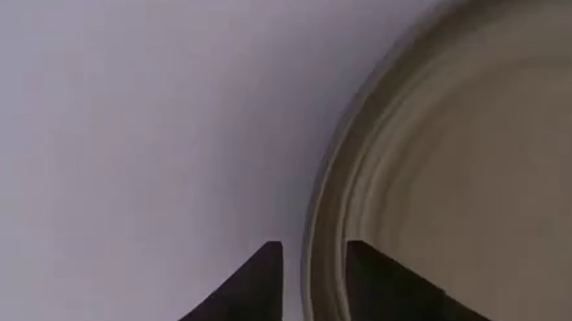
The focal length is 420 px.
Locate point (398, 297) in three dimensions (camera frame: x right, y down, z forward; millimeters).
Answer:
(20, 24, 72)

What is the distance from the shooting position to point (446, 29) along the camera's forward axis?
0.464 ft

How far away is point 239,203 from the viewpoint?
0.478ft

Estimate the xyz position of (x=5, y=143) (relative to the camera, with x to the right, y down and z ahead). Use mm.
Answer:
(-89, -5, 129)

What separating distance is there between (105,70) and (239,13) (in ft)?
0.15

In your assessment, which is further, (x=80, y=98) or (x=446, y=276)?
(x=446, y=276)

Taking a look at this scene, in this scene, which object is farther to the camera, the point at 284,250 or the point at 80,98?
the point at 284,250

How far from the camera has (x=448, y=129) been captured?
14.6 centimetres

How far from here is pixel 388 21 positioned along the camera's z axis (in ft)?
0.47

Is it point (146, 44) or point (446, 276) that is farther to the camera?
point (446, 276)

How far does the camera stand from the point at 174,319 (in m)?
0.15

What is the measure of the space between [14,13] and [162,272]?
9.4 centimetres

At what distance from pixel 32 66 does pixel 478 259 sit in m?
0.16

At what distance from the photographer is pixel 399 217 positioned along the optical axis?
147 millimetres

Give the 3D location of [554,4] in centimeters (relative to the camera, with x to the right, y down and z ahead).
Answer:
(8.8, -5.1, 14.1)

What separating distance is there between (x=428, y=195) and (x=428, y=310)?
86mm

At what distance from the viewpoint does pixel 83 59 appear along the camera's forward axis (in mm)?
129

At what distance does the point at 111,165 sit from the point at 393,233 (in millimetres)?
99

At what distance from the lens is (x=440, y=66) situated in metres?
0.14

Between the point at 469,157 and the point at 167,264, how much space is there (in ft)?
0.37

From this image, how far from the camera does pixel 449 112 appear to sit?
0.477 feet
